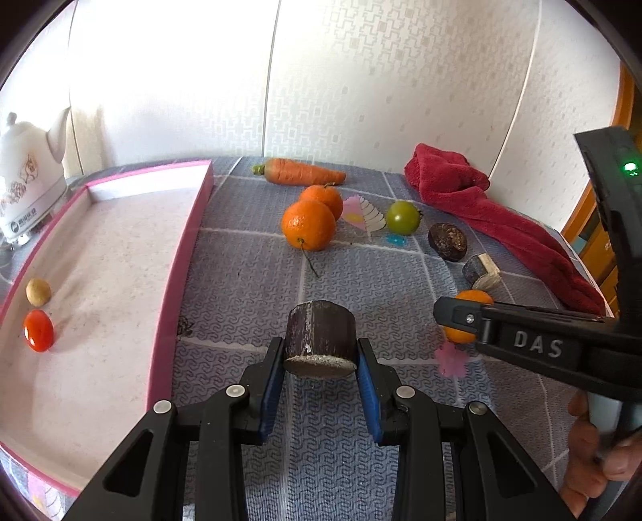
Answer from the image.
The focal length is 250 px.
| closer to viewer the carrot seen at (x=302, y=172) vs the green tomato seen at (x=402, y=217) | the green tomato |
| the green tomato seen at (x=402, y=217) ↔ the pink tray seen at (x=176, y=276) distance | 191 millimetres |
| the red towel seen at (x=492, y=224) distance from lens | 246 millimetres |
| spatial distance the carrot seen at (x=302, y=172) to the dark round fruit seen at (x=446, y=241) | 166 millimetres |
| the point at (x=231, y=406) to the point at (x=409, y=205) straight line | 217 millimetres |
